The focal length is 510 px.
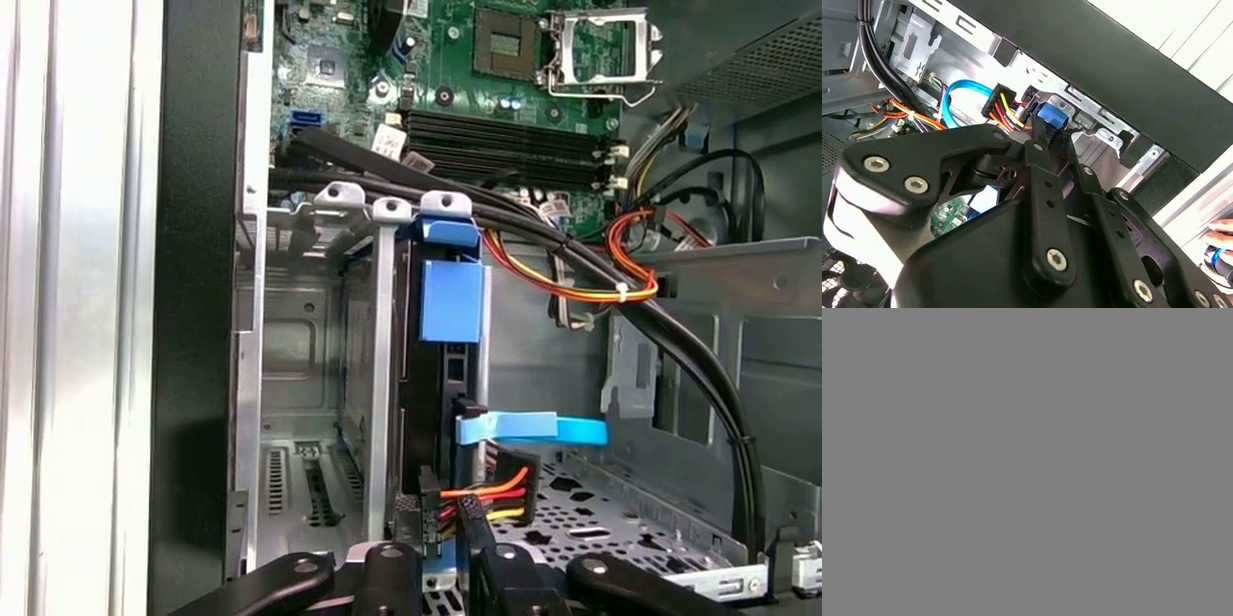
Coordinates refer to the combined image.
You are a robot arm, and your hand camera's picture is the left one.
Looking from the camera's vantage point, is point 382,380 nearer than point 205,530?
No

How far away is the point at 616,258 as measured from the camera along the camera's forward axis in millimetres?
295

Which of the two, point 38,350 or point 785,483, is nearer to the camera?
point 38,350

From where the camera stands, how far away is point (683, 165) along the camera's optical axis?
33.0 cm

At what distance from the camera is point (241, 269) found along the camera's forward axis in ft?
0.443

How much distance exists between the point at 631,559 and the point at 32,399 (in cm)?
22.2

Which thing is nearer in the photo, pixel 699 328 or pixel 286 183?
pixel 286 183

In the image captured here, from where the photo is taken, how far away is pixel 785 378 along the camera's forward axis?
272mm

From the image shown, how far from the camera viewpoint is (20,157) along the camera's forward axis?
0.117 meters

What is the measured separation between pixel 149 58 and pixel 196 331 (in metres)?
0.069

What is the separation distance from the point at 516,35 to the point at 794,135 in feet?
0.641

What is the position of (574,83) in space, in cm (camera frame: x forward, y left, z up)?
(32.3, -10.5, 14.7)

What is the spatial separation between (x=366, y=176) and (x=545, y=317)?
6.95 inches

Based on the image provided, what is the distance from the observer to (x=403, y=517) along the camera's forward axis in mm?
157

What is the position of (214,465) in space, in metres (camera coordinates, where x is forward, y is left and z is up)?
(0.132, 0.051, -0.040)

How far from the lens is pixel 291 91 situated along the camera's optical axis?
0.283 metres

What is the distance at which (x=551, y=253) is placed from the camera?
0.893ft
